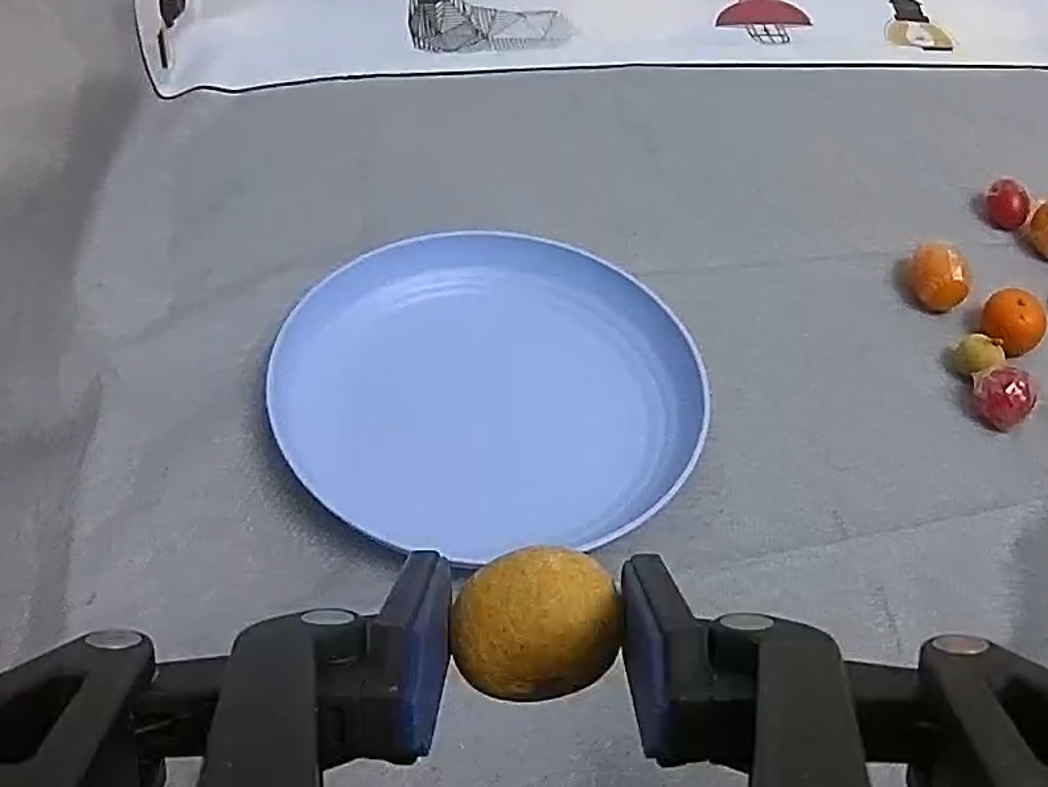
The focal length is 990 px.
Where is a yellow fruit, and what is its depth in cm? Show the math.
Location: (534, 624)
Edges: (536, 546), (536, 701)
Size in pixels = 701 - 546 = 155 px
Physical size ≈ 2.1 cm
Distance = focal length * physical size / size in pixels = 990 * 2.1 / 155 = 13.4 cm
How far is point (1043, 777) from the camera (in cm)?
6.6
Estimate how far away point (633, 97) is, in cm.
66.0
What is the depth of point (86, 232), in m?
0.482
